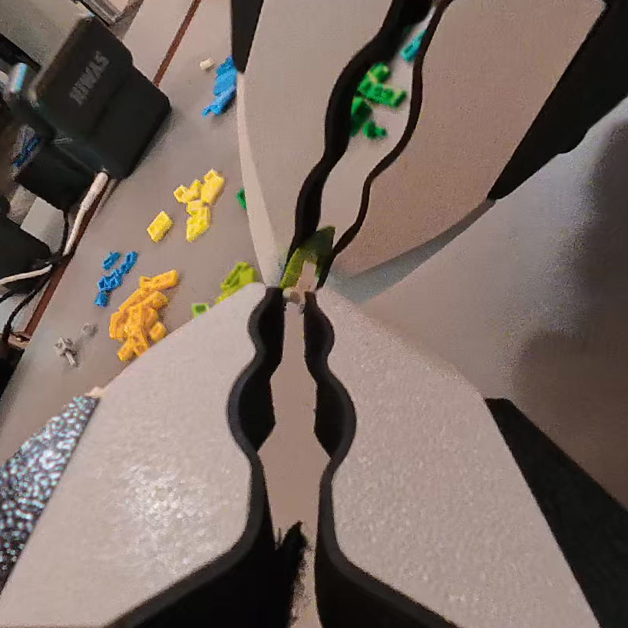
Not the pixel distance, the real one: how far is the blue bricks seen at (115, 275) from point (213, 530)?
a: 0.18 metres
b: 0.65 metres
c: 0.34 metres
d: 0.09 metres
Answer: c: 0.34 metres
Which would the camera see as farther away: the green bricks seen at (376, 100) or the blue bricks seen at (115, 275)?
a: the green bricks
b: the blue bricks
Answer: b: the blue bricks
Report the depth value at the lime-green plate seen at (309, 256).
a: 0.15 metres
b: 0.08 metres
Answer: a: 0.15 metres
Which one is closer to the lens, point (26, 513) or the yellow bricks seen at (145, 312), in this image?
a: the yellow bricks seen at (145, 312)
b: point (26, 513)
Answer: b: point (26, 513)
Estimate the depth separation of point (1, 242) relative to point (619, 238).
a: 0.19 metres
b: 0.30 metres
Answer: b: 0.30 metres
